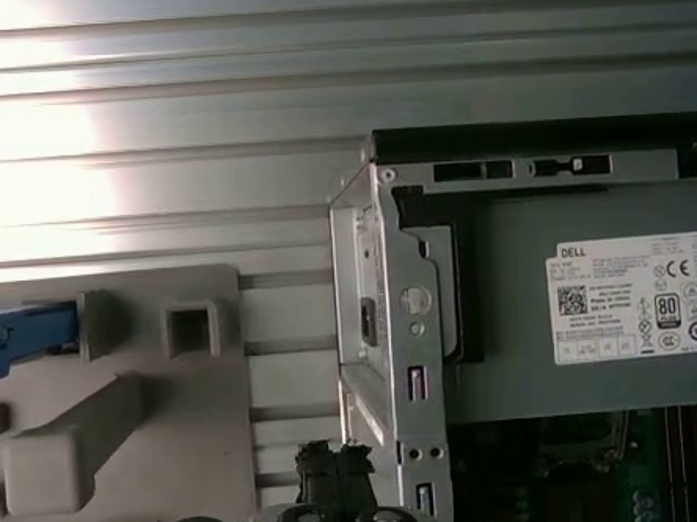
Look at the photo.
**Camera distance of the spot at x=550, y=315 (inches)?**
Approximately 8.8 in

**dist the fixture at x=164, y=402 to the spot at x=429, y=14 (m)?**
Approximately 0.283 m

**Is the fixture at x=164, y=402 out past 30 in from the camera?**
No

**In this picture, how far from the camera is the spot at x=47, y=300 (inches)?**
Approximately 13.8 in

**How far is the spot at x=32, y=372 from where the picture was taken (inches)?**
Approximately 13.6 in

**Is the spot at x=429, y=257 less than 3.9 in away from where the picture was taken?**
No

